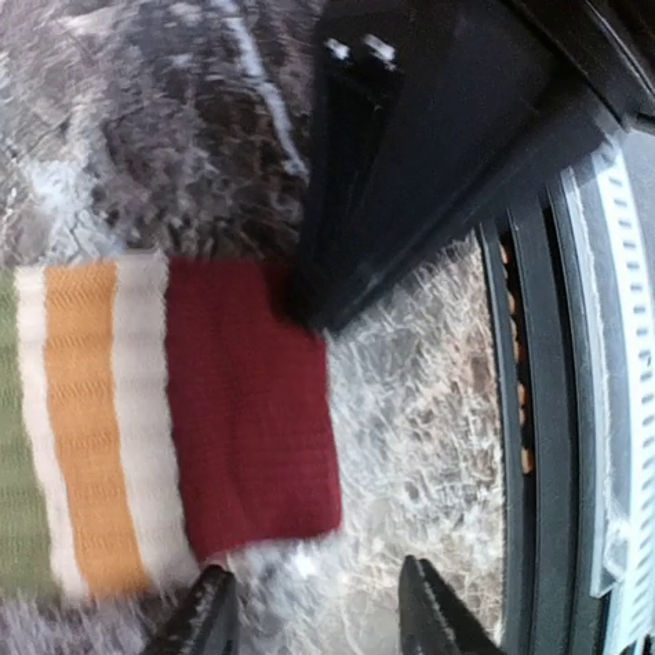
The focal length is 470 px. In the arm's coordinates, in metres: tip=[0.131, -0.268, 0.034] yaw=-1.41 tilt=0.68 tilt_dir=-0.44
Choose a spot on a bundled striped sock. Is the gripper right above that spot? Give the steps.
Bundled striped sock: pixel (39, 389)
Spot straight below the gripper: (280, 552)
Offset right in the image ≈ -0.059 m
Offset up in the image ≈ 0.042 m
Image right, in the arm's axes = (cos(yaw), sin(yaw)) = (cos(-1.41), sin(-1.41)) = (0.160, -0.987)
Image up, in the arm's axes = (-sin(yaw), cos(yaw)) = (0.987, 0.160)
Move = offset right * image right + offset up * image up = -0.059 * (0.160, -0.987) + 0.042 * (0.987, 0.160) = (0.032, 0.065) m
Goal = tip + move = (0.131, -0.268) + (0.032, 0.065) = (0.163, -0.203) m
Distance to move = sqrt(0.032^2 + 0.065^2) = 0.072 m
Lined up (within 0.02 m)? 0.072 >= 0.02, so no
